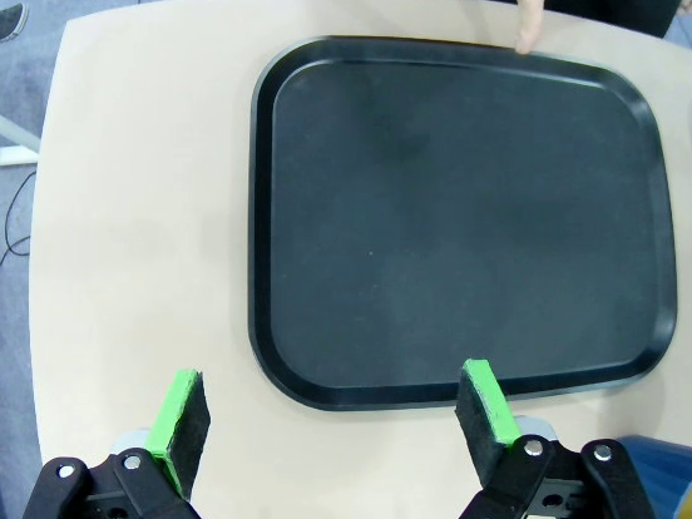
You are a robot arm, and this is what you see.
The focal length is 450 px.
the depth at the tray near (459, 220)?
Its depth is about 31.8 centimeters.

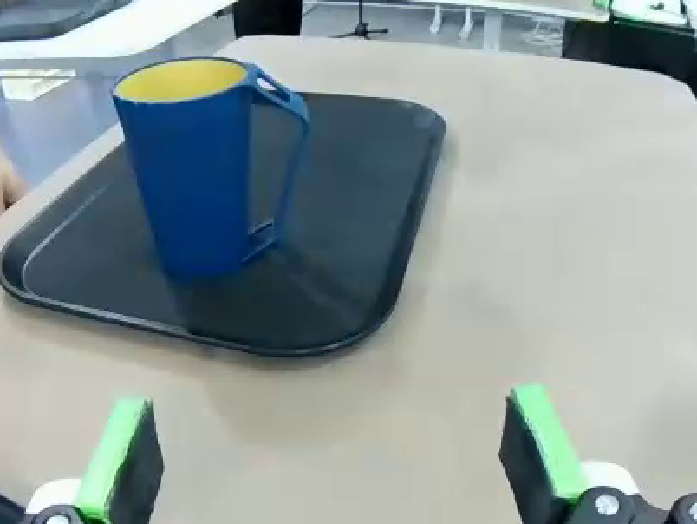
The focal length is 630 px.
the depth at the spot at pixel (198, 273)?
Its depth is about 37.9 centimeters.

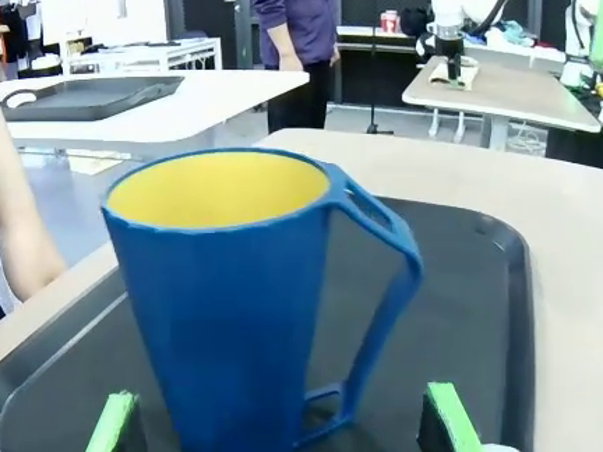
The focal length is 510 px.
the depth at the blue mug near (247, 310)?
Its depth is about 15.2 centimeters.

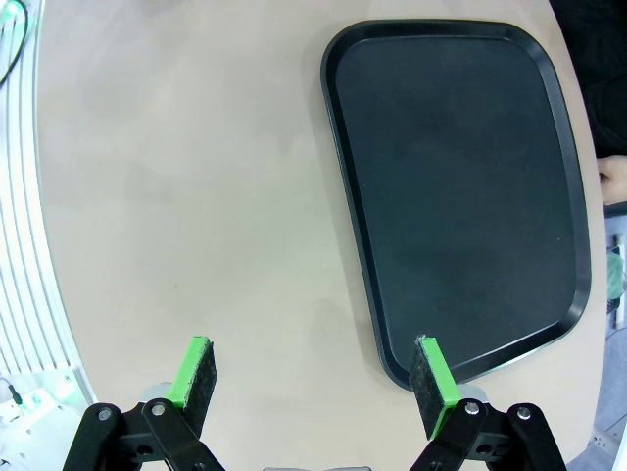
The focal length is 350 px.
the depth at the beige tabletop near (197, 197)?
Its depth is about 28.1 centimeters.

